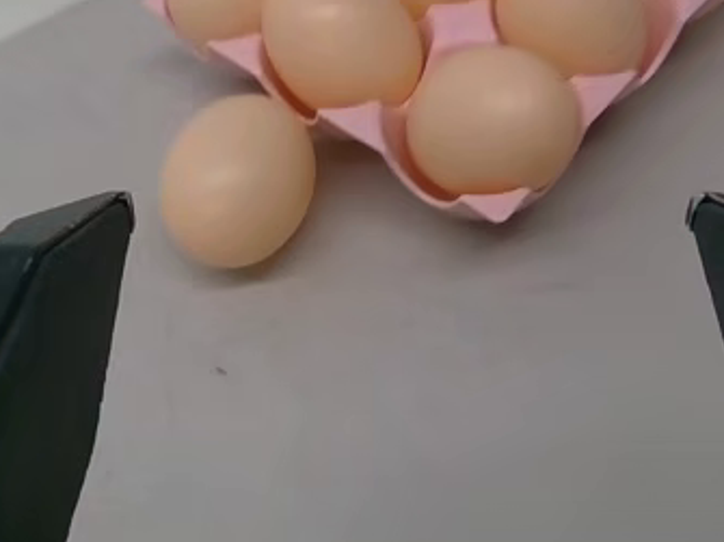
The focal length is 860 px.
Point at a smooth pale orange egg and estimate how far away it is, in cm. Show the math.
Position in the image: (342, 42)
Edge pixels: (265, 38), (416, 26)
Size in the image = √((416 − 265)² + (38 − 26)²) = 151 px
True size ≈ 3.9 cm
Distance from the camera = focal length × true size / size in the image = 860 × 3.9 / 151 = 22.2 cm
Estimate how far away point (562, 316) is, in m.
0.187
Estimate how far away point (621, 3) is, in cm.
21.2
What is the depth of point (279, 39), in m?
0.214
